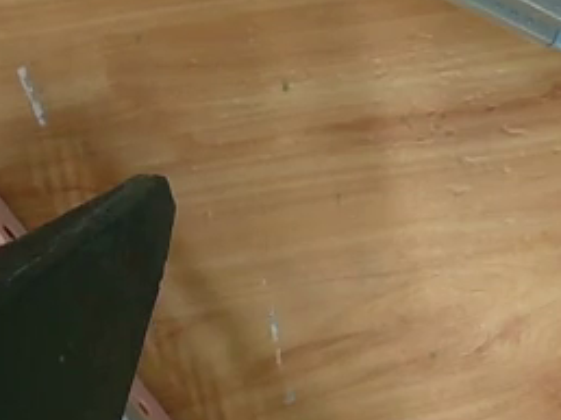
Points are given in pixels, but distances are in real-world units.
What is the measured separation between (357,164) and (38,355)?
27.5 cm

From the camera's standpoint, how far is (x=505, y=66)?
368 mm

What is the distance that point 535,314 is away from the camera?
377mm

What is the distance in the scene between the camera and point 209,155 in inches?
14.89

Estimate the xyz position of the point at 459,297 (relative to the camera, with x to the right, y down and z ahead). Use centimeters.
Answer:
(8.0, 3.9, 37.8)

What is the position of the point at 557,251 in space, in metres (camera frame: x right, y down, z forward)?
(0.125, 0.020, 0.374)

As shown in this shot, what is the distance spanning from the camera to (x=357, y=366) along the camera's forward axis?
384 mm

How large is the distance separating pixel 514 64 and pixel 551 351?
0.131m

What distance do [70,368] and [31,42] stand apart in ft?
0.935

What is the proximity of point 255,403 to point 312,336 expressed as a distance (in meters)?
0.037

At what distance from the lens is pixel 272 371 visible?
385 millimetres

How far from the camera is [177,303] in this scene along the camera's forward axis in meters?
0.385

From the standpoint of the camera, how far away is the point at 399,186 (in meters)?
0.375

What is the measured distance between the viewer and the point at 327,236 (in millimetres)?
379

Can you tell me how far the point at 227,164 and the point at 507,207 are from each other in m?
0.126

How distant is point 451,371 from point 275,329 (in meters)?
0.080

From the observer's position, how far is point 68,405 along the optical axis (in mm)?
120

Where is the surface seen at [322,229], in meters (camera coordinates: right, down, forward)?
(0.019, 0.008, 0.379)
